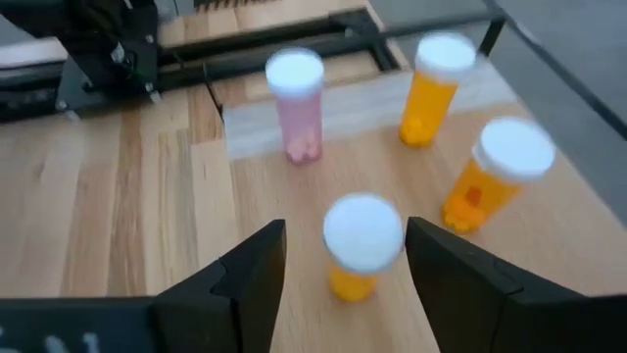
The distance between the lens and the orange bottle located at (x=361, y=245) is 4 in.
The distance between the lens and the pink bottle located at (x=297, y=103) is 6 in.
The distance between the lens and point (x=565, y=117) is 60 in.
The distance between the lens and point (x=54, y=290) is 12 in.
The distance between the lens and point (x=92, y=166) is 15 in.
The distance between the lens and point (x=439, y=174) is 7 in.
